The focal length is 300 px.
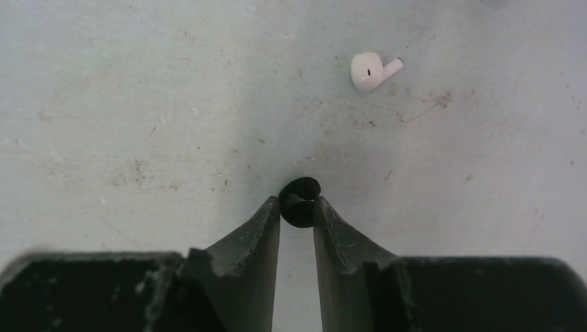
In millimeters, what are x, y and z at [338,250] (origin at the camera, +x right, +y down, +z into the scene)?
(12, 23, 81)

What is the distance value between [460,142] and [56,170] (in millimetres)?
219

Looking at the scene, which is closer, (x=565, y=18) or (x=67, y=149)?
(x=67, y=149)

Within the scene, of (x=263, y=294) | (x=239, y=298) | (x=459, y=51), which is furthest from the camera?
(x=459, y=51)

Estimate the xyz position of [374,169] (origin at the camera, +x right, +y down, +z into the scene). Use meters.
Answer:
(0.046, 0.002, 0.176)

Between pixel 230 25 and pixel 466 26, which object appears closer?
pixel 230 25

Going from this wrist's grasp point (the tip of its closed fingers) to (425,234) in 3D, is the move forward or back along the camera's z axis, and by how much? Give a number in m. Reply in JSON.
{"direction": "forward", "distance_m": 0.069}

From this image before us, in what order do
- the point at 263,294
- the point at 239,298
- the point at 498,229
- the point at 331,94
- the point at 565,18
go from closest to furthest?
the point at 239,298
the point at 263,294
the point at 331,94
the point at 565,18
the point at 498,229

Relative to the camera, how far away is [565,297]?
0.104 ft

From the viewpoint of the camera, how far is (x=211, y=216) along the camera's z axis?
0.475 feet

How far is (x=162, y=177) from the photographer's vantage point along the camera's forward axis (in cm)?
12.9

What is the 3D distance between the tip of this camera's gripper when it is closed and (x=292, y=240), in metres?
0.032

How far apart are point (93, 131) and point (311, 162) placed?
97mm

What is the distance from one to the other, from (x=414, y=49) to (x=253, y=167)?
0.344 feet

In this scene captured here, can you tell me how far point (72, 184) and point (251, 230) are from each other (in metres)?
0.077

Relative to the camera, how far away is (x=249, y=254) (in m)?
0.080

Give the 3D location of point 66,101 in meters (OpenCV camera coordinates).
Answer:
(-0.082, -0.023, 0.106)

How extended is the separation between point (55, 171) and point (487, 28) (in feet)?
0.746

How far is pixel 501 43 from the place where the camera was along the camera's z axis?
0.592ft

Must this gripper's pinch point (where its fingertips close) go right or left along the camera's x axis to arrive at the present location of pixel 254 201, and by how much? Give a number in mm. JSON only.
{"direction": "left", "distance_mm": 20}

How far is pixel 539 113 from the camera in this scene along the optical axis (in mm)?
222

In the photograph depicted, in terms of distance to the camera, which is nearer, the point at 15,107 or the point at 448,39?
the point at 15,107

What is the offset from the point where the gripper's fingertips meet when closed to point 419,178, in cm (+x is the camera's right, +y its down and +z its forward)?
(8.2, -1.0, 4.5)

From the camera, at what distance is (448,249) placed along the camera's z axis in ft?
0.783

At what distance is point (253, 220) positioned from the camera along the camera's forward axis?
0.108 meters

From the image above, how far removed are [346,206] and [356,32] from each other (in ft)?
0.312

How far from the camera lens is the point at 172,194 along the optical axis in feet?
0.437
